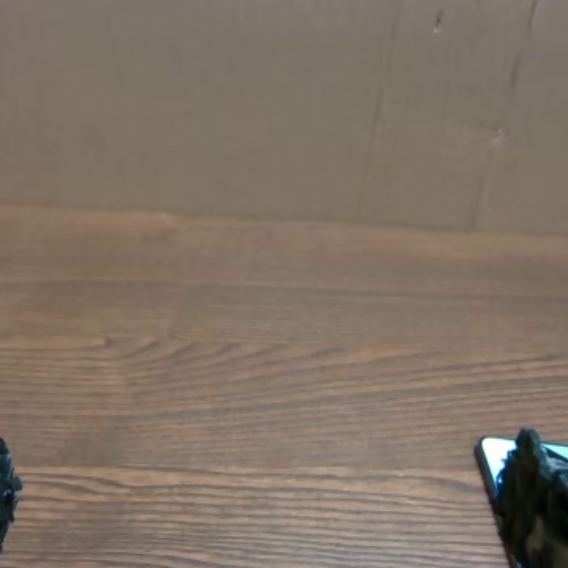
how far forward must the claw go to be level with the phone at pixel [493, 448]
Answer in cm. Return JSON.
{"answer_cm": 16.9}

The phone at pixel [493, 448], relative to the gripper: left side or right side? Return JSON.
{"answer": "right"}

